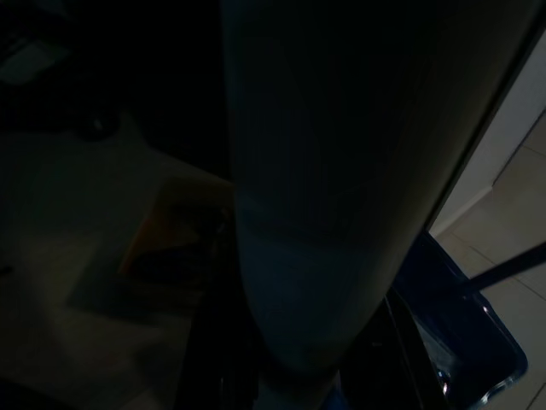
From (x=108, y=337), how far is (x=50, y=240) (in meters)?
0.31

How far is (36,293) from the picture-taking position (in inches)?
32.23

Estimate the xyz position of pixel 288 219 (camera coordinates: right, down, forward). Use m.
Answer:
(0.002, 0.003, 0.063)

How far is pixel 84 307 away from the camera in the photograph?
31.96 inches

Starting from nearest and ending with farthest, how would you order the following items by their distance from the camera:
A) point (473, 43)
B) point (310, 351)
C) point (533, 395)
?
point (473, 43) → point (310, 351) → point (533, 395)

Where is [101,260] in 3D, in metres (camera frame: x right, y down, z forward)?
(-0.438, 0.147, 0.873)

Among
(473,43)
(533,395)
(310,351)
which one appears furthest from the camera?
(533,395)

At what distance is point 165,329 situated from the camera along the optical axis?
2.628 feet

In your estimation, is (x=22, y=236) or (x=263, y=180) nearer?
(x=263, y=180)

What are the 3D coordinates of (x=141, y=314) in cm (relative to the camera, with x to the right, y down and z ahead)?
(-31.6, 26.3, 81.3)

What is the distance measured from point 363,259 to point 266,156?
27 mm

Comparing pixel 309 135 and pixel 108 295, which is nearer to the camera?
pixel 309 135

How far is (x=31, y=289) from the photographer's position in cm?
82.2

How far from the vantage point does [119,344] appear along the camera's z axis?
78.1cm

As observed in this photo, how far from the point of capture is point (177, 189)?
0.85 metres

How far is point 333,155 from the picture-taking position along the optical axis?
0.06 metres

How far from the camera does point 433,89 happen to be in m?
0.05

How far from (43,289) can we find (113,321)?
0.19 meters

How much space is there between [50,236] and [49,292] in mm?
156

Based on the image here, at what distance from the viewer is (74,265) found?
0.86 meters

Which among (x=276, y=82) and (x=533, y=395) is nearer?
(x=276, y=82)
